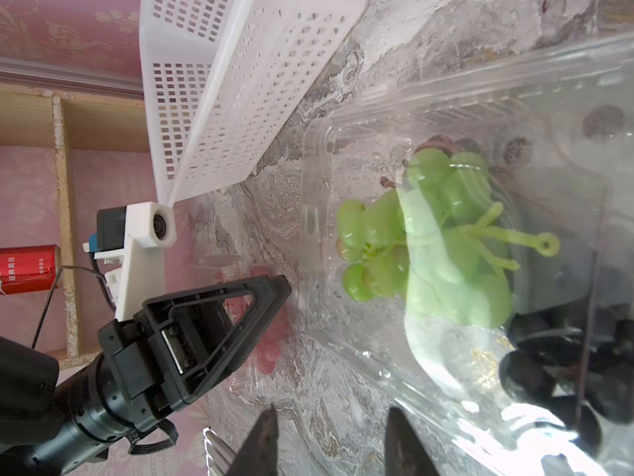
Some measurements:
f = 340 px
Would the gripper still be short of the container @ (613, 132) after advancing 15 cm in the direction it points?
no
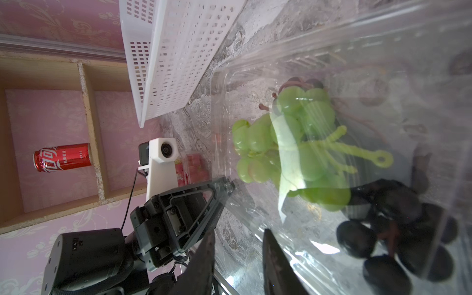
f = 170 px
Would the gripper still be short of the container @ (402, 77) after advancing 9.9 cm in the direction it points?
no
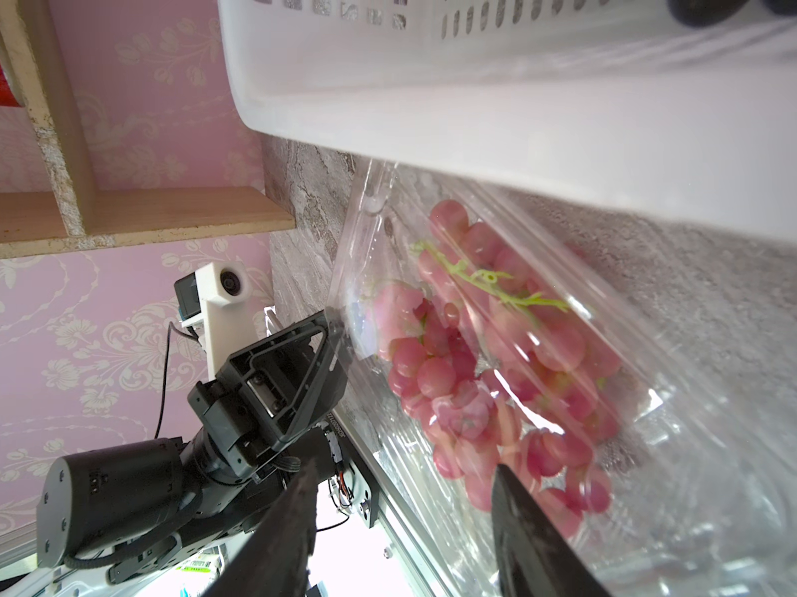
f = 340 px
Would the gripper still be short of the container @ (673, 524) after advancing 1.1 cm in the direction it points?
yes
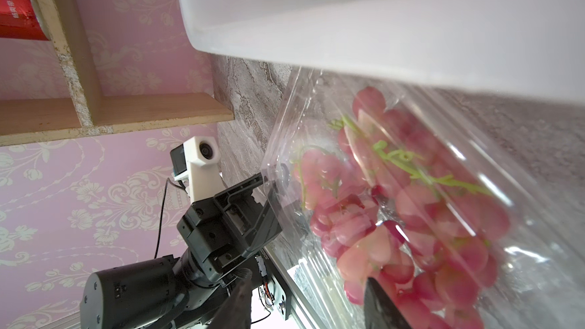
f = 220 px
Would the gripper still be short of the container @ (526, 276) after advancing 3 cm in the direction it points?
no
